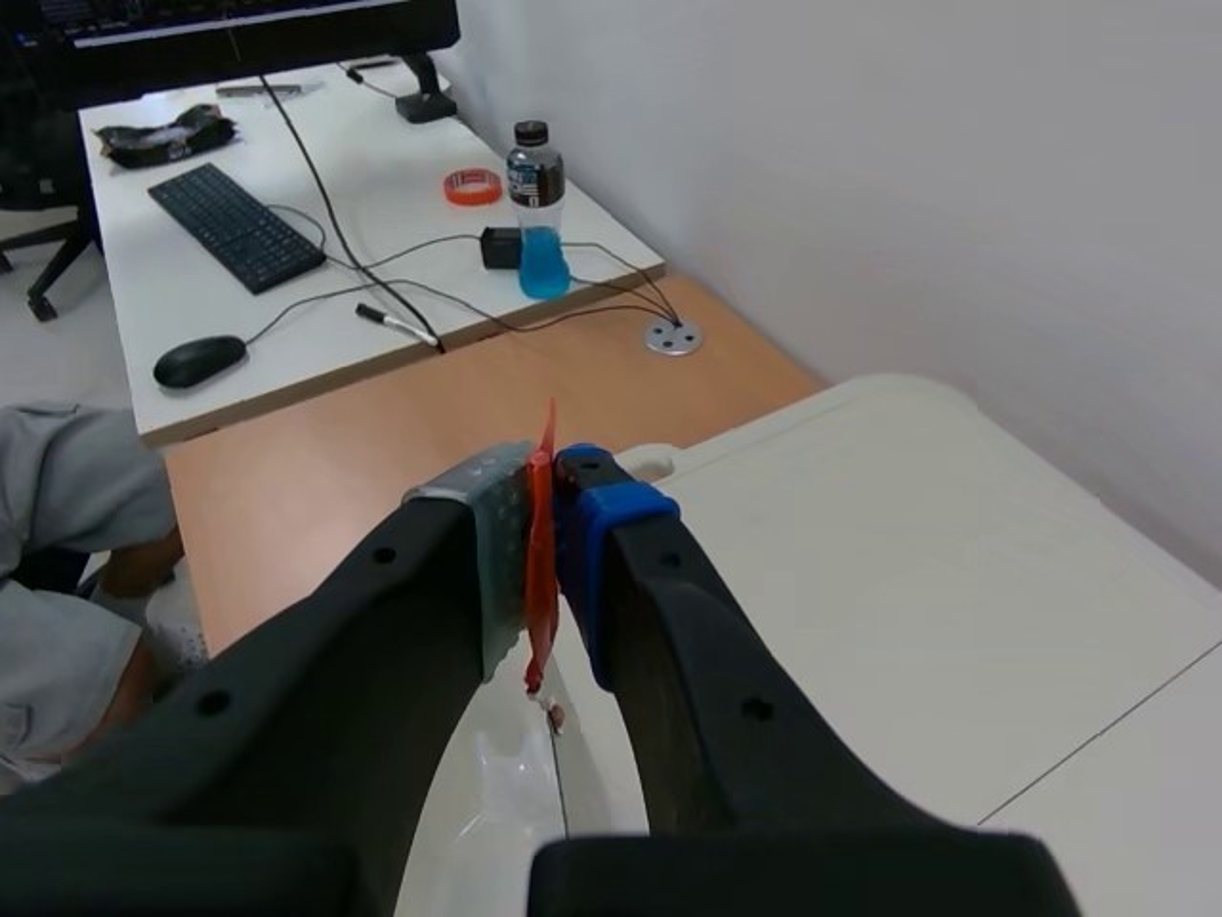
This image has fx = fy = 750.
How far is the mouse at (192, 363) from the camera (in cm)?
84.5
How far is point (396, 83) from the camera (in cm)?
157.1
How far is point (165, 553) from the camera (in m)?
1.20
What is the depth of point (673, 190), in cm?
100.9
